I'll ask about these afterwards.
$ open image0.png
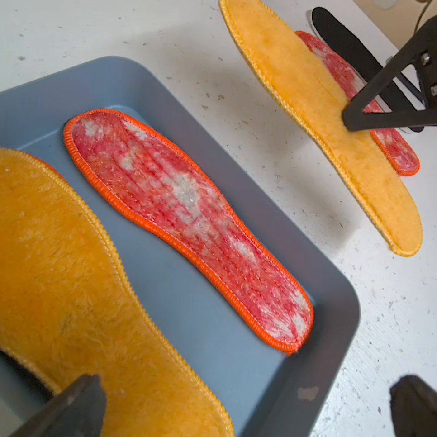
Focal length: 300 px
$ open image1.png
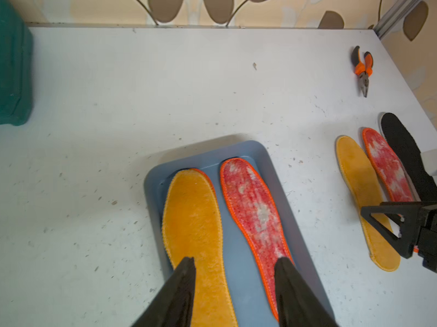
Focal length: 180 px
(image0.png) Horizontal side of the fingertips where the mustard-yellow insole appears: right
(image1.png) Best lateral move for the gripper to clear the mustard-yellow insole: left.
